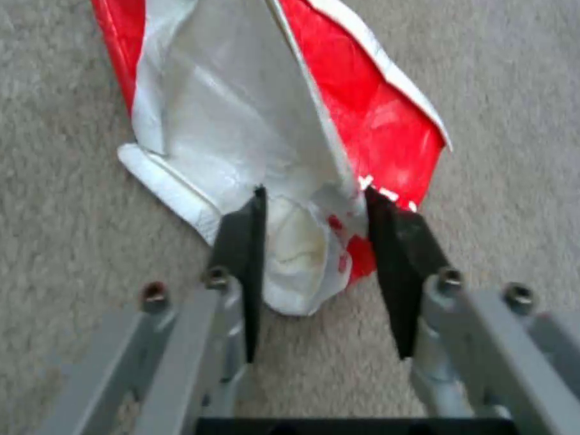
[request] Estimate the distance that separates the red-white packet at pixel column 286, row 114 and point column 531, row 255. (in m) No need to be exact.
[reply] 0.17
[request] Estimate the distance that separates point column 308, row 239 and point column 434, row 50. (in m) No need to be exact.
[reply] 0.12
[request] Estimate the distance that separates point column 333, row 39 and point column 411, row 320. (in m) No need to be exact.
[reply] 0.09
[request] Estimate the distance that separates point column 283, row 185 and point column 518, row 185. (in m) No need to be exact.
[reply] 0.16
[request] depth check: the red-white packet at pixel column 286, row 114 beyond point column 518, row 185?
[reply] no
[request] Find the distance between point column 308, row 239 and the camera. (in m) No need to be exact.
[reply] 0.13
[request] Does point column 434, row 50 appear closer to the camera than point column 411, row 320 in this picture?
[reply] no
